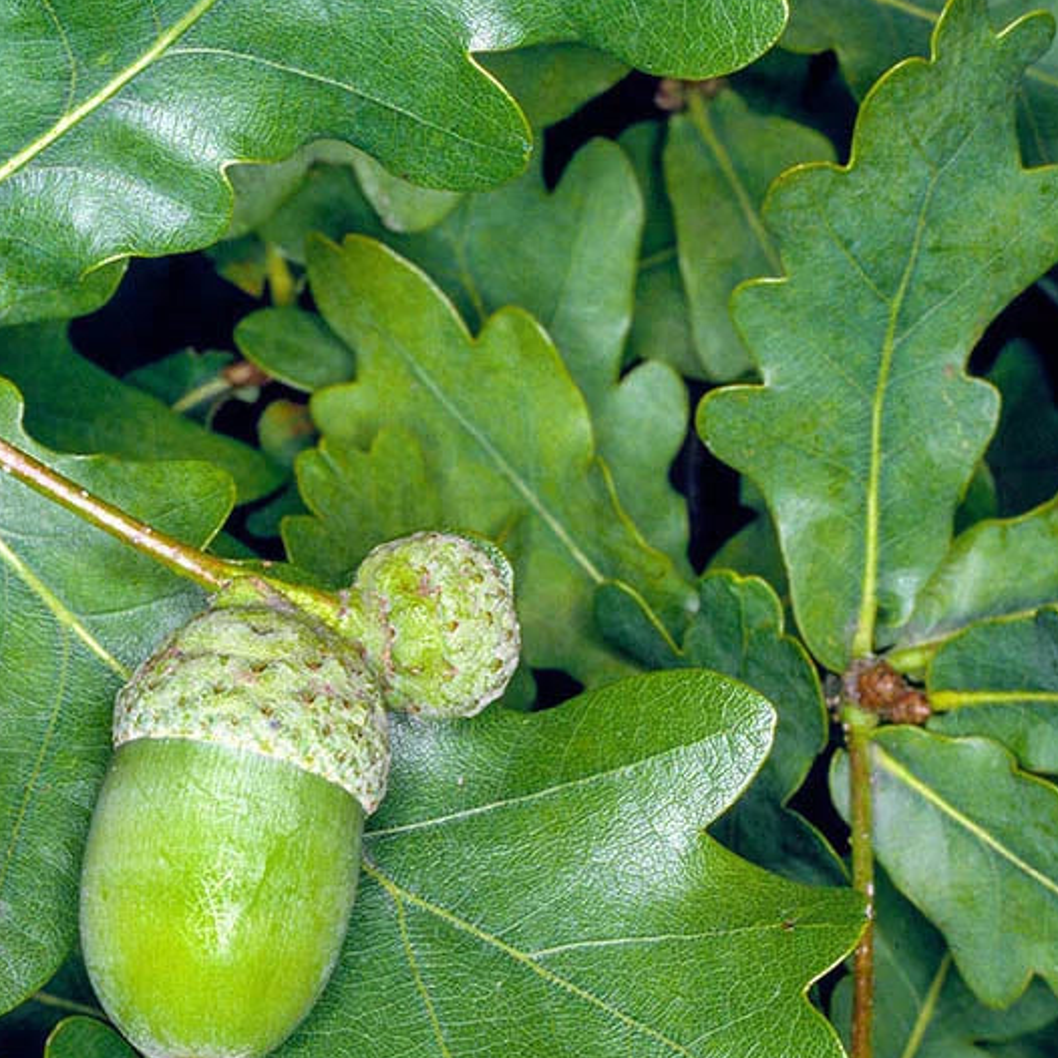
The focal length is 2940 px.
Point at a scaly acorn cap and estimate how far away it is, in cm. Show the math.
Pixel: (264, 694)
Edges: (141, 664), (385, 727)
Size in pixels = √((385 - 141)² + (727 - 664)²) = 252 px
Actual size ≈ 1.7 cm
Distance from the camera = focal length · actual size / size in pixels = 2940 · 1.7 / 252 = 19.8 cm
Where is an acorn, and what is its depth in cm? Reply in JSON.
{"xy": [230, 833], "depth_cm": 19.7}
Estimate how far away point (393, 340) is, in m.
0.247
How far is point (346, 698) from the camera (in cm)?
20.4
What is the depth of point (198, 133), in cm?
21.3
